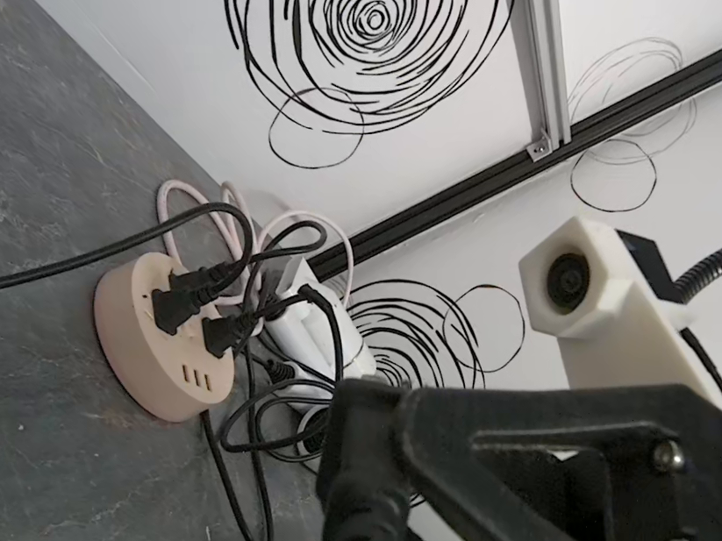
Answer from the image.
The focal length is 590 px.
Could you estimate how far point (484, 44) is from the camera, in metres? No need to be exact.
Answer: 0.71
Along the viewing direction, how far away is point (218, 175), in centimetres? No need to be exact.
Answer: 75
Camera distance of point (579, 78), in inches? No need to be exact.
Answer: 31
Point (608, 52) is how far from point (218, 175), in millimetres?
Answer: 524
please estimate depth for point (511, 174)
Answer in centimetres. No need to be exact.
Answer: 87
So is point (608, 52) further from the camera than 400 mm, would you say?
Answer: Yes.
